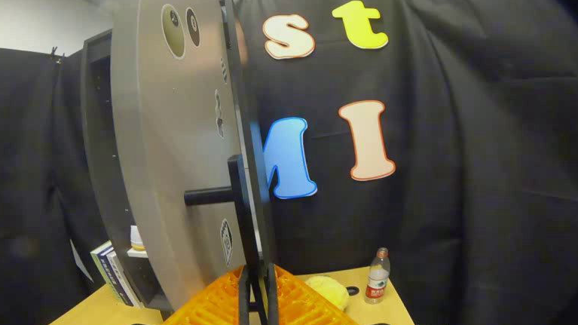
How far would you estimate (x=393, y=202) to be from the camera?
66.7cm

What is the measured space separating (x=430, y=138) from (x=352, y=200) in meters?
0.32

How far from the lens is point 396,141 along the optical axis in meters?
0.66

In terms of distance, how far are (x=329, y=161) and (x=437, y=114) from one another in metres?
0.39

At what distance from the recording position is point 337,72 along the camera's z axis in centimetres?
64.9

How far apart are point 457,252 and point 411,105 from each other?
595mm

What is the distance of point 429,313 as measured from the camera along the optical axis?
682mm

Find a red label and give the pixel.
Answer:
(376, 292)

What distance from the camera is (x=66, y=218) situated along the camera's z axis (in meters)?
0.61

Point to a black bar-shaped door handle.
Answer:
(236, 194)

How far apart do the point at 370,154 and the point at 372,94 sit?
193 millimetres

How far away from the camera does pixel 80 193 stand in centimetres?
61.5

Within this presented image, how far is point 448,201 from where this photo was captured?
2.173ft

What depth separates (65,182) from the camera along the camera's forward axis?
1.983 ft

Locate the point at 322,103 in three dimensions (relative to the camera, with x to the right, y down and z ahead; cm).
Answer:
(9.4, -18.3, 65.3)

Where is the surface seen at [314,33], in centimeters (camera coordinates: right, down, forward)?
(8.6, -44.0, 64.2)
